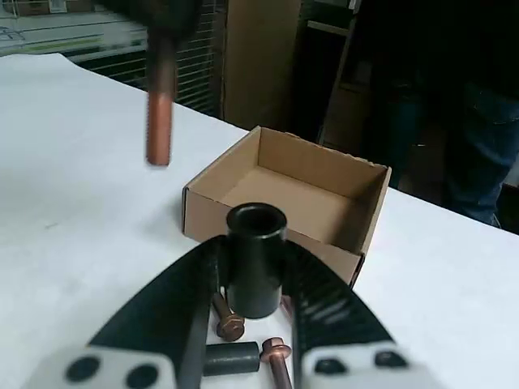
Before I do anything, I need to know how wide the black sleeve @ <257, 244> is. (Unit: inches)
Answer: 0.7 inches
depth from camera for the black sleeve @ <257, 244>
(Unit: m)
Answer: 0.121 meters
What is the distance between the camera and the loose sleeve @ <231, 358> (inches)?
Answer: 8.8 inches
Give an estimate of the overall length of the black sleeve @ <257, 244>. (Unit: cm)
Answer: 4.4 centimeters
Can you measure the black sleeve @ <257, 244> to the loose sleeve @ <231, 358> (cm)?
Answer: 13.4 centimeters
